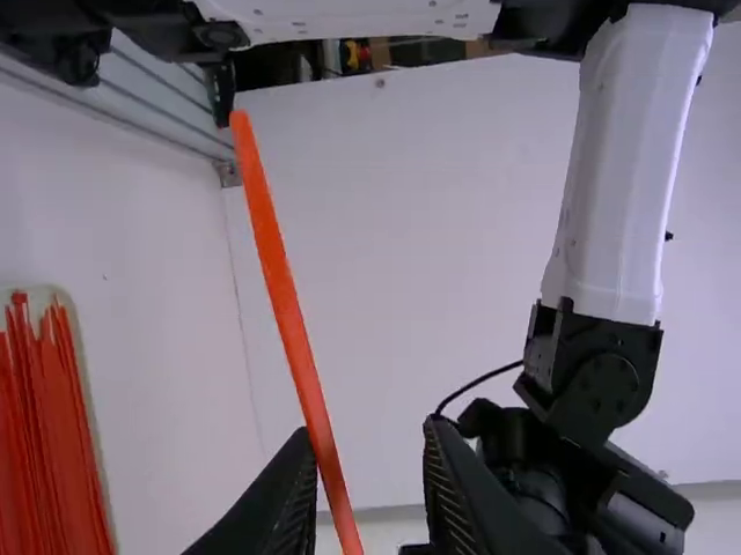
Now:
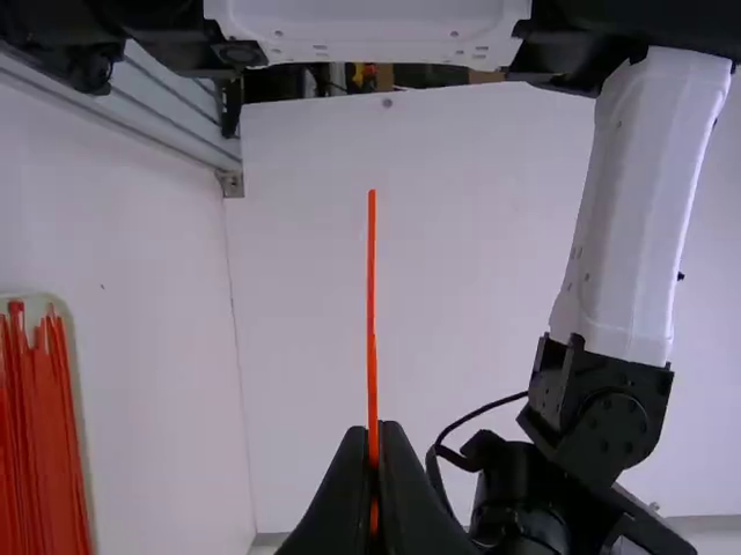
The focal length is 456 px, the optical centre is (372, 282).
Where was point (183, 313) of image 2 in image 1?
[187, 303]
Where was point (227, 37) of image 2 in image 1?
[207, 19]
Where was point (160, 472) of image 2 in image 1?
[172, 457]
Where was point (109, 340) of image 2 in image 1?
[114, 330]
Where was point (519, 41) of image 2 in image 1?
[498, 6]
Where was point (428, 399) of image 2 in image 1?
[435, 379]
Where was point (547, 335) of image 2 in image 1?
[539, 302]
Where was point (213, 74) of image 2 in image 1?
[197, 58]
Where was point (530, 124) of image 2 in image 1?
[527, 98]
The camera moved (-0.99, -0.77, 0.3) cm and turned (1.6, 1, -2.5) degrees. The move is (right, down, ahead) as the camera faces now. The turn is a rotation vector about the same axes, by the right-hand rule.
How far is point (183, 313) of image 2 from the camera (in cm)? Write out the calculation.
Match in image 1: (187, 303)
Lens distortion: small
Without the rotation = (187, 303) rotated by (-1.6, -1, 2.5) degrees = (176, 308)
Disparity in x = 176 - 183 = -7 px, too small to triangulate
Estimated depth ~ 61.3 cm
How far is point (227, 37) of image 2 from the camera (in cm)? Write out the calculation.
Match in image 1: (207, 19)
Lens distortion: small
Without the rotation = (207, 19) rotated by (-1.6, -1, 2.5) degrees = (212, 27)
Disparity in x = 212 - 227 = -15 px
Pixels from centre = 212 - 372 = -160 px
Depth = (focal length * move right - pixels from centre * move ahead) / disparity = (456 * (-0.99) - (-160) * 0.3) / (-15) = (-451.44 - (-48)) / (-15) = -403.44 / (-15) = 26.9 cm
